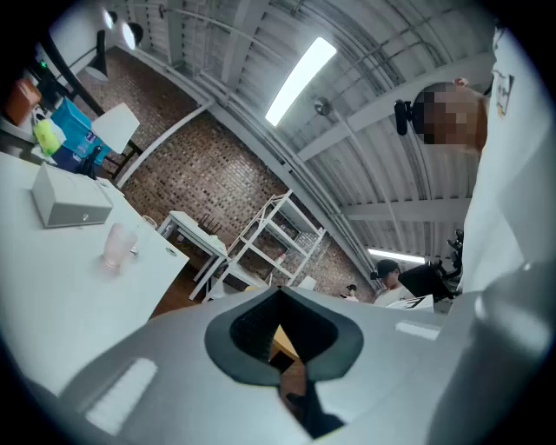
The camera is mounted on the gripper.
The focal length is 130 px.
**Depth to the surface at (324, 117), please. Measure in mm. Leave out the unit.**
1615

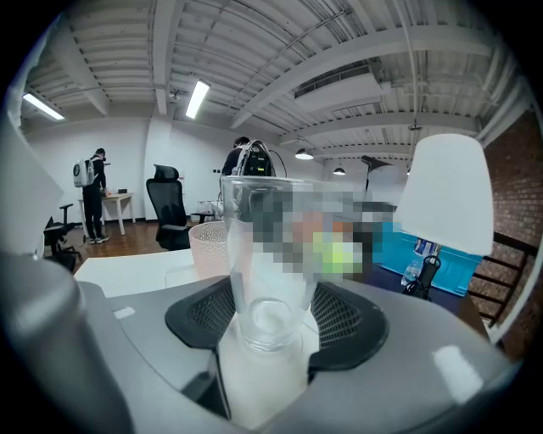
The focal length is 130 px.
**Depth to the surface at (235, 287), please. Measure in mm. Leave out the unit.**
90

